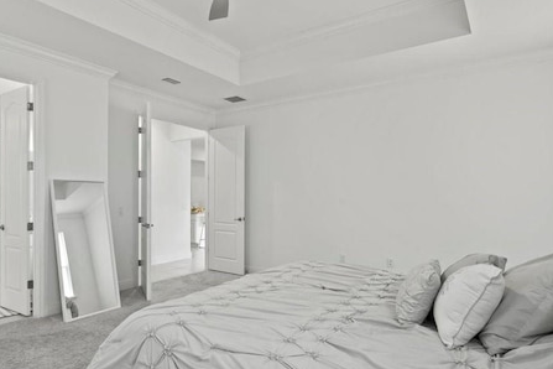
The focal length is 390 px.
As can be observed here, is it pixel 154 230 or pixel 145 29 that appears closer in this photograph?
pixel 145 29

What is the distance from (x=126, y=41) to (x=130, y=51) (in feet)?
0.82

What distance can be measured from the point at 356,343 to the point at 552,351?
0.64m

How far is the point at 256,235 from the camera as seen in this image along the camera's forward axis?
599 cm

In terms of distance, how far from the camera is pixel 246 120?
616 centimetres

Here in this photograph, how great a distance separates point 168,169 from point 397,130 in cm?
437

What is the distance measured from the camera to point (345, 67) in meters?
4.48

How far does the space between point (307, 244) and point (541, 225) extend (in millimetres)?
2605

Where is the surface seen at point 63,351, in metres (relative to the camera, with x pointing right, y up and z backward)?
(-1.71, -1.34, -2.87)

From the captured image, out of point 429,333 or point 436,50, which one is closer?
point 429,333

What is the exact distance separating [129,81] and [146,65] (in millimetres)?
747

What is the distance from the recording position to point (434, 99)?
4.75 m

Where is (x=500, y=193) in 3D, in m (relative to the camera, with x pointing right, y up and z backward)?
(2.32, -0.11, -4.39)

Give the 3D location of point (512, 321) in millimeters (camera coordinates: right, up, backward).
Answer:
(895, -528, -1586)

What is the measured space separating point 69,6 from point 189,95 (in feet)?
8.41

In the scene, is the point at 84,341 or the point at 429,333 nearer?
the point at 429,333

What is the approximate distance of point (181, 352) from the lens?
153 cm

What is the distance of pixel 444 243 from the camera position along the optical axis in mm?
4641

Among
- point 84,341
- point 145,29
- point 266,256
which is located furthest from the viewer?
point 266,256

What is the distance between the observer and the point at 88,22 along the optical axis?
3.15 meters

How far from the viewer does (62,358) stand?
274 centimetres

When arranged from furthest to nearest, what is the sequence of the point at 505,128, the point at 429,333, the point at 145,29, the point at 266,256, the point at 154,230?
the point at 154,230
the point at 266,256
the point at 505,128
the point at 145,29
the point at 429,333

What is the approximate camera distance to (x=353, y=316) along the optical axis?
1.86 metres
